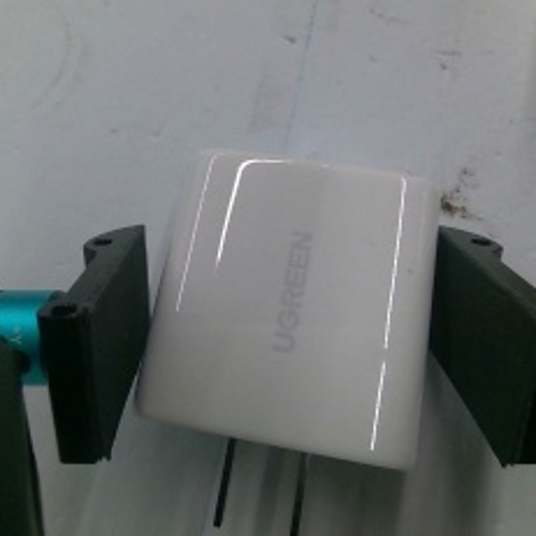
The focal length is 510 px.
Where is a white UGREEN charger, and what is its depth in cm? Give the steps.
Position in the image: (284, 365)
Opposite edges: (272, 445), (318, 166)
Span in the image = √((318 − 272)² + (445 − 166)²) = 283 px
Physical span ≈ 4.8 cm
Distance = focal length × physical span / span in the image = 510 × 4.8 / 283 = 8.7 cm
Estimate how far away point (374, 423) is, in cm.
7.8
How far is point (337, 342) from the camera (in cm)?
8.1
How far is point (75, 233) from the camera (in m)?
0.120
